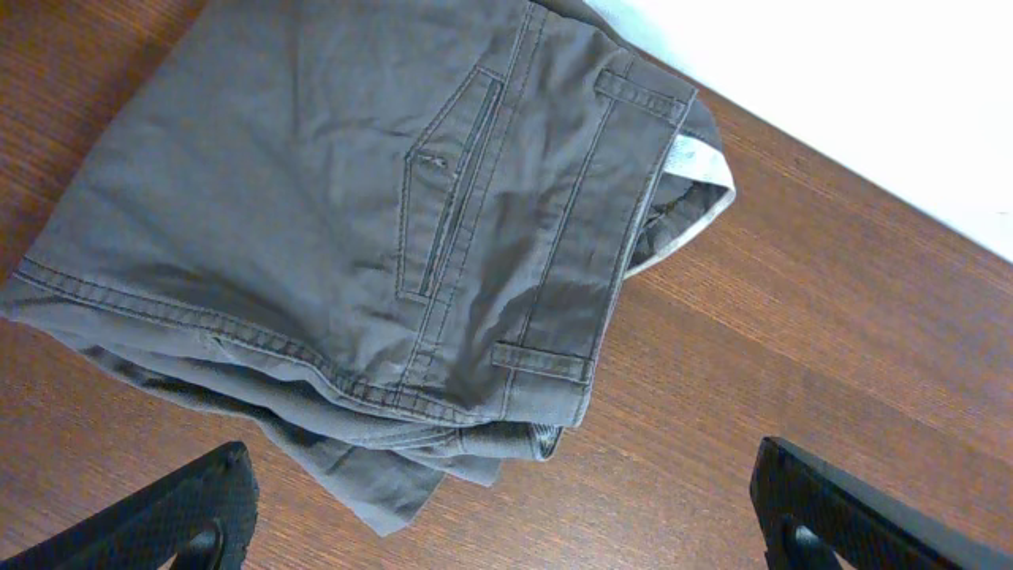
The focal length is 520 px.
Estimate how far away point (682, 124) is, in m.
0.266
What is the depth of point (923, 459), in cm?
36.0
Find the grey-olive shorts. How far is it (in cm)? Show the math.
Location: (364, 238)
Edge pixels: (162, 64), (595, 362)
Size in pixels = √((595 − 162)² + (362 − 64)²) = 526 px
Physical size ≈ 25.4 cm
Distance from the camera = focal length × physical size / size in pixels = 520 × 25.4 / 526 = 25.1 cm
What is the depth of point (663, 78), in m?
0.265
